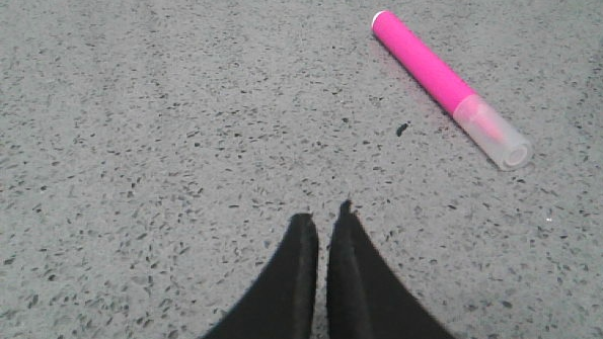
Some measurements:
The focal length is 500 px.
Right now, the pink pen at 446,85 is 0.140 meters from the gripper tips.
